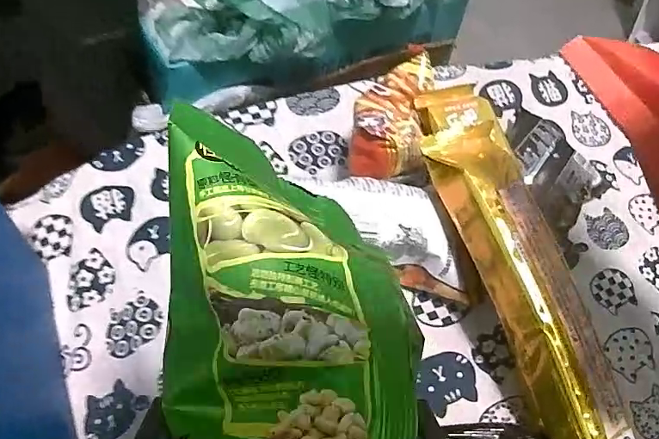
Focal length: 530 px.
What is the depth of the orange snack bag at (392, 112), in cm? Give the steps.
Physical size ≈ 3.7 cm
Edge pixels: (354, 107), (417, 116)
Apparent size = √((417 − 354)² + (116 − 107)²) = 64 px
Distance = focal length × physical size ÷ apparent size = 530 × 3.7 ÷ 64 = 30.6 cm
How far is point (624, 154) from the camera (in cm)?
37.1
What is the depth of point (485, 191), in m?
0.242
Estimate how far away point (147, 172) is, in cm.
33.9
